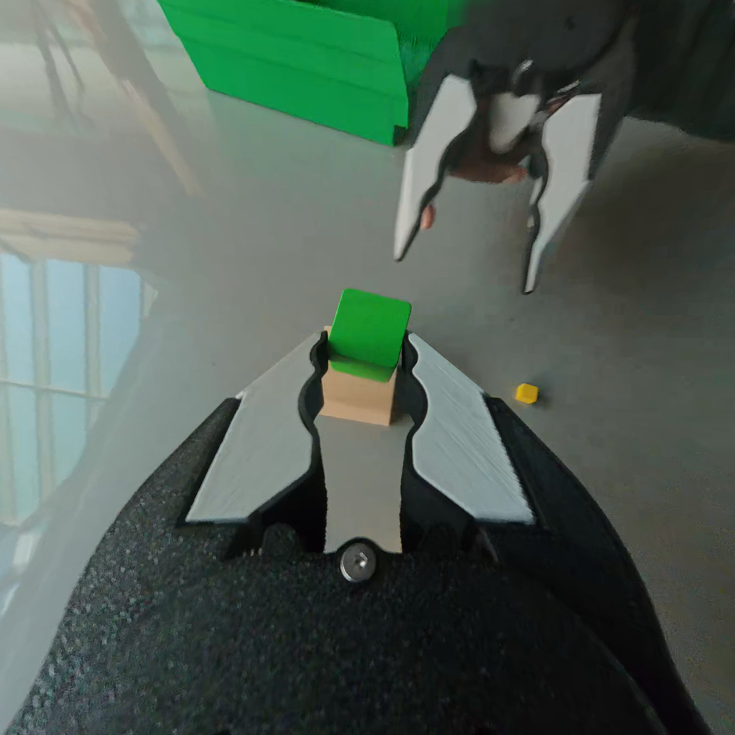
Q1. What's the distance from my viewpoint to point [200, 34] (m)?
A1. About 0.322m

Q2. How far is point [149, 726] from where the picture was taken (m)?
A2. About 0.037m

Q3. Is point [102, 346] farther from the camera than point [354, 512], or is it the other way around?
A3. Point [102, 346]

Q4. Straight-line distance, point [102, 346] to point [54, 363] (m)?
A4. About 0.040m

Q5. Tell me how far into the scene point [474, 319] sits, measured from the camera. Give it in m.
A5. About 0.257m

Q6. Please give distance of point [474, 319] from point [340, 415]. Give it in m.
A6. About 0.136m

